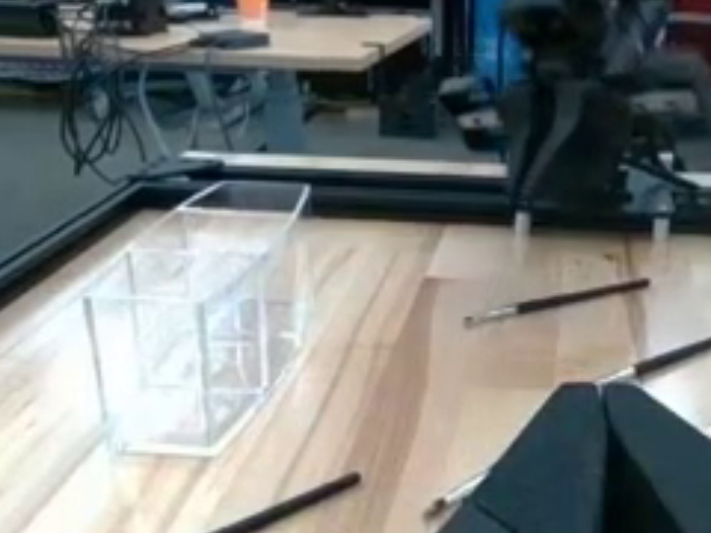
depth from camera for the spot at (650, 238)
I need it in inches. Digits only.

27.9

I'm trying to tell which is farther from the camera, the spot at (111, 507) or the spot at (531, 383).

spot at (531, 383)

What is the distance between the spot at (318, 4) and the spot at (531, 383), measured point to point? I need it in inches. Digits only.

90.2

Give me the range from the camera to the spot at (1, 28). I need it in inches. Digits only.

84.1

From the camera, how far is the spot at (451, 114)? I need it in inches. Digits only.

26.0

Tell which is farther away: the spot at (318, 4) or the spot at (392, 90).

spot at (318, 4)

